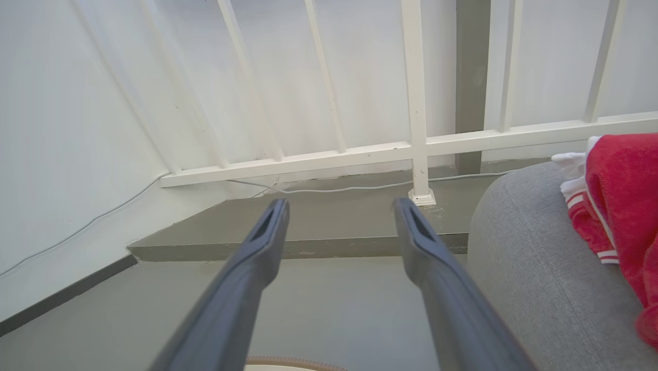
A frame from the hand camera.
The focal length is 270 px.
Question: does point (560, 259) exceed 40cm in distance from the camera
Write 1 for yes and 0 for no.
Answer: 0

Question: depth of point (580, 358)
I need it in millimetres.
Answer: Approximately 204mm.

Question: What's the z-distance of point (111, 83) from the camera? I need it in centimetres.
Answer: The camera is 75.6cm from point (111, 83).

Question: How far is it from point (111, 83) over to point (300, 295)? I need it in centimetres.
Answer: Close to 81.7cm.

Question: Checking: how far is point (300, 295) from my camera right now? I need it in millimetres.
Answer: It's about 688mm away.

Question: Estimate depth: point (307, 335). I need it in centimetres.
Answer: Around 59.4cm.

